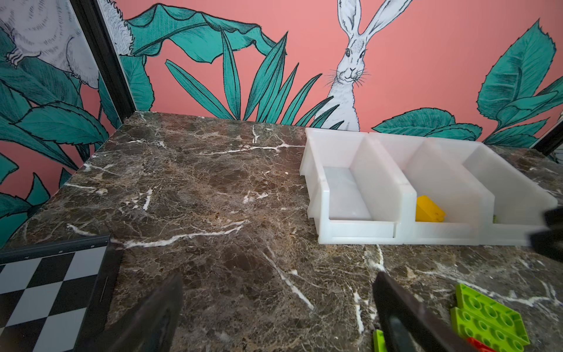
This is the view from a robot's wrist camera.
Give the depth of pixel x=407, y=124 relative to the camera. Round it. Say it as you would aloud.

Fifty-seven centimetres.

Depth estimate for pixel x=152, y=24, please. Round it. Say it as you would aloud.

Forty centimetres.

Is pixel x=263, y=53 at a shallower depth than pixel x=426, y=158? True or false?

False.

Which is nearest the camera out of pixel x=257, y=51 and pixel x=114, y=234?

Pixel x=114, y=234.

